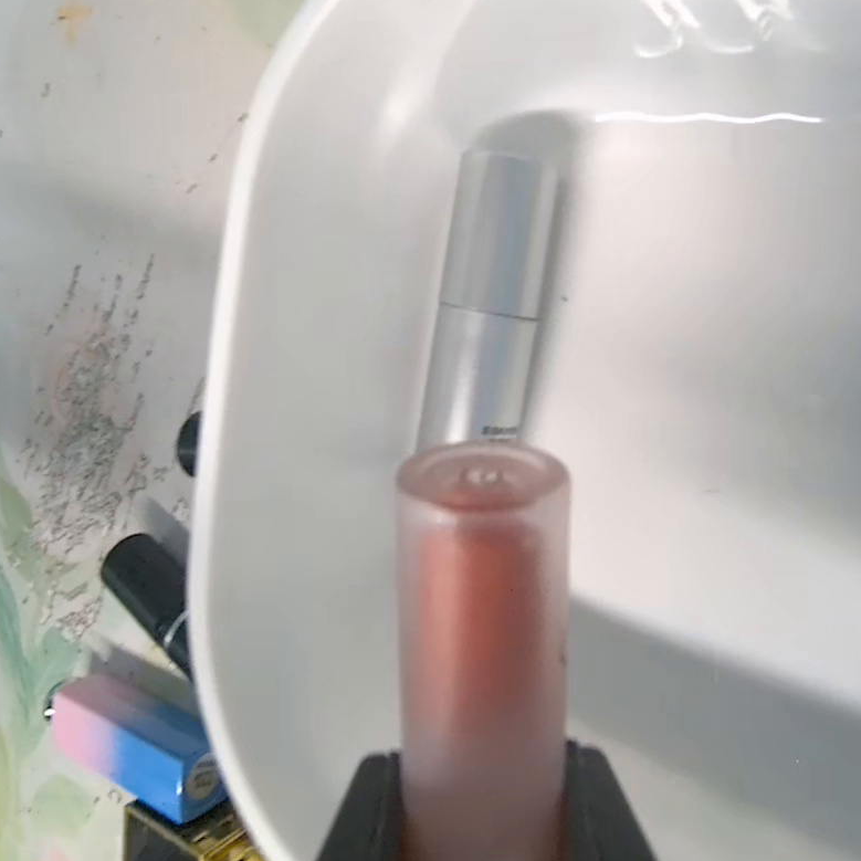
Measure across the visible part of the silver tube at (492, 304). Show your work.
Physical span ≈ 2.3 cm
Endpoints: (439, 296), (542, 312)
Span in the image = √((542 - 439)² + (312 - 296)²) = 104 px
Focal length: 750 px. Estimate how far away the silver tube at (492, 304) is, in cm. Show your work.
Distance = focal length × physical span / span in the image = 750 × 2.3 / 104 = 16.6 cm
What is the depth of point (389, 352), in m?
0.175
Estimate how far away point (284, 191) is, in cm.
14.5
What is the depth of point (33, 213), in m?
0.306
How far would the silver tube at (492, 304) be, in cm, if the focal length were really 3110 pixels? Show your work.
Distance = focal length × physical span / span in the image = 3110 × 2.3 / 104 = 68.8 cm
